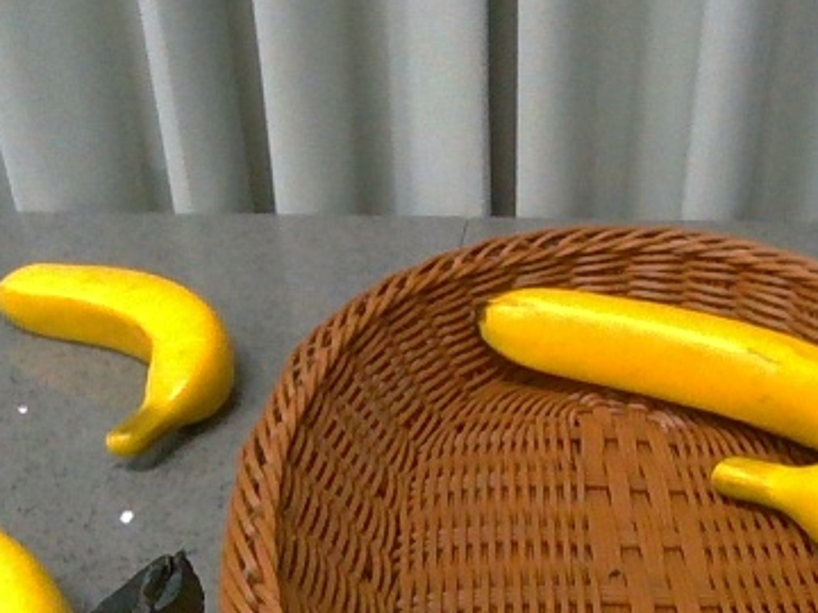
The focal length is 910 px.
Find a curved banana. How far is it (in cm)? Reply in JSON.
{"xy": [785, 384], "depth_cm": 34.9}
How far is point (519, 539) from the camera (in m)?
0.329
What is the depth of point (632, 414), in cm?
39.6
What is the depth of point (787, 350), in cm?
35.8
